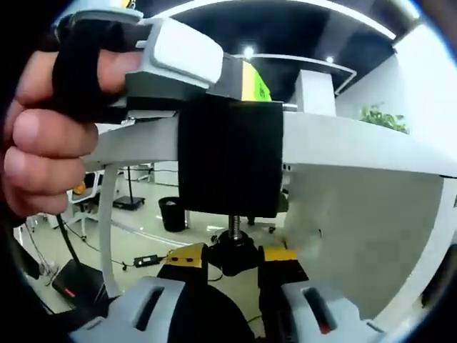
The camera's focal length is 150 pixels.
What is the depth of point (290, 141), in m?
0.062
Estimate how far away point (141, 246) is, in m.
1.000
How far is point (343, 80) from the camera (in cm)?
254.0
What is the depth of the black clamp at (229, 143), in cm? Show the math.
Physical size ≈ 5.5 cm
Endpoints: (225, 215), (233, 98)
Size in the image = sqrt((233 - 225)^2 + (215 - 98)^2) = 117 px
Distance = focal length * physical size / size in the image = 150 * 5.5 / 117 = 7.1 cm
